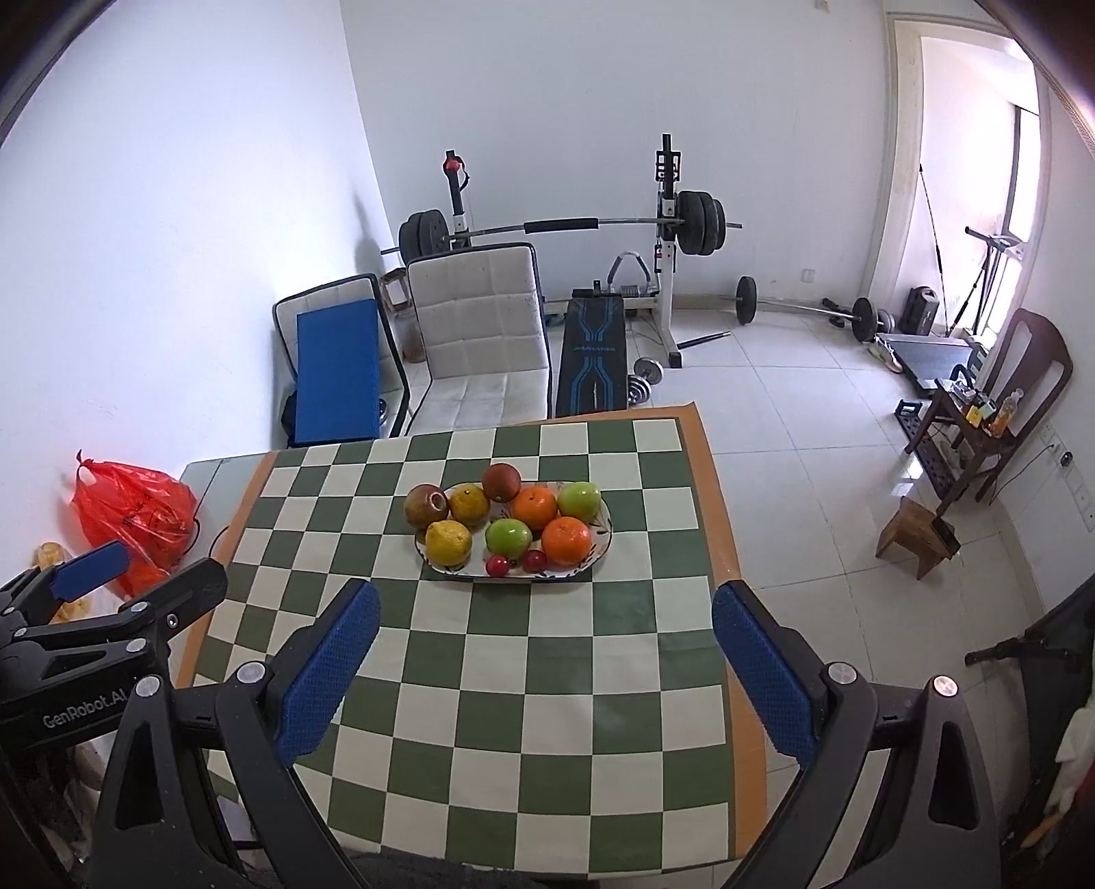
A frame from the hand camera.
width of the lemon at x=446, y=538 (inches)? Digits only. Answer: 2.4
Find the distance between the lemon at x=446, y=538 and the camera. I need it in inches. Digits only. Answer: 20.6
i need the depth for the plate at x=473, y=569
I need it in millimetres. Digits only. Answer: 547
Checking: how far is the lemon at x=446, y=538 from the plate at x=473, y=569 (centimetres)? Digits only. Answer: 5.9
